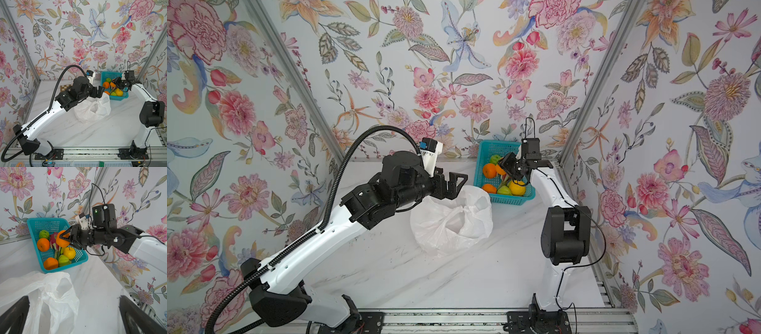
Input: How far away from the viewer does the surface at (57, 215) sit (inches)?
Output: around 26.3 in
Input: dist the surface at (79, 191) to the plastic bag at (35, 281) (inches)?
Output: around 23.5 in
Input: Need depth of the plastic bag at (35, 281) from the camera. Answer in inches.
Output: around 10.8 in
